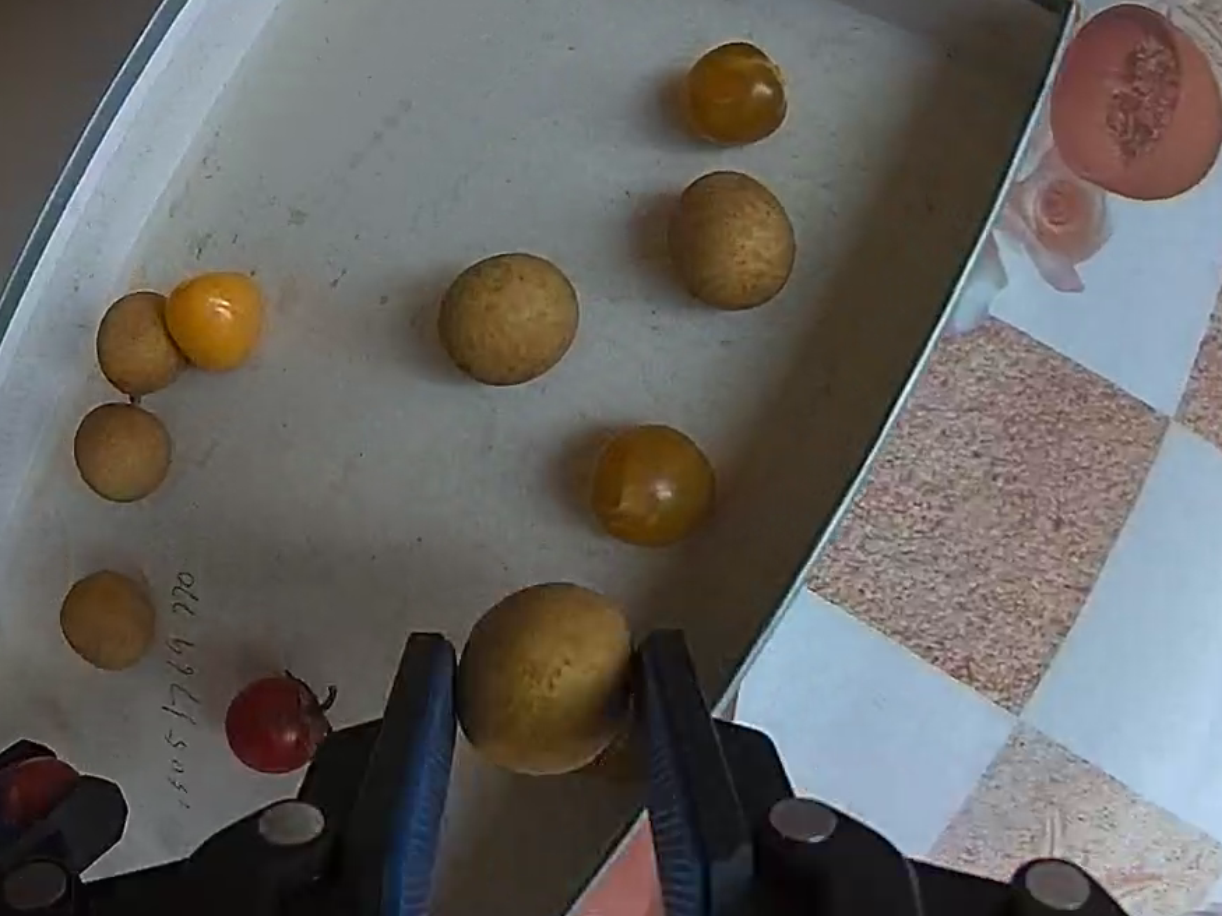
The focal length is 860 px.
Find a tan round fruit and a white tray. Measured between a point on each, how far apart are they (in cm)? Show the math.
Tan round fruit: pixel (542, 666), depth ≈ 11.1 cm
White tray: pixel (418, 55), depth ≈ 20.6 cm
Difference in the image plane ≈ 13.4 cm
Depth difference = 20.6 - 11.1 = 9.5 cm
Distance = sqrt(difference in the image plane^2 + depth difference^2) = sqrt(13.4^2 + 9.5^2) = 16.4 cm
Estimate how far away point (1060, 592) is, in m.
0.143
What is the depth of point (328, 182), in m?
0.209
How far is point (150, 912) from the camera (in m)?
0.068
